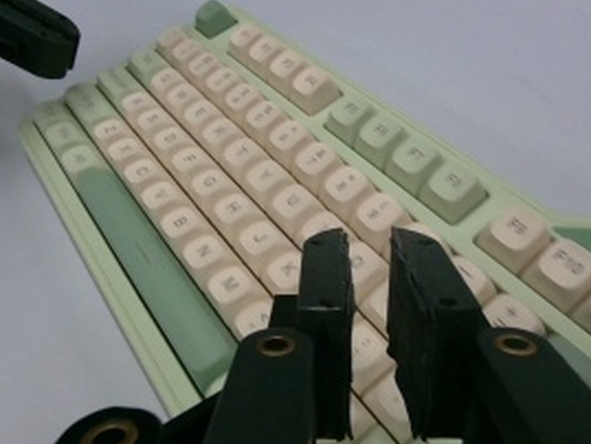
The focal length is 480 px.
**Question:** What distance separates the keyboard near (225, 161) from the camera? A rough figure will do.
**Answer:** 8 in

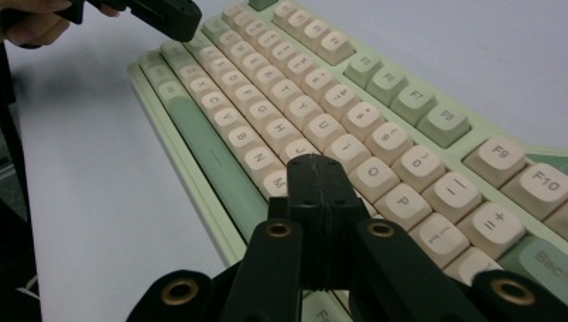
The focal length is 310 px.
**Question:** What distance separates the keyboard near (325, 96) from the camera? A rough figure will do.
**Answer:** 7 in

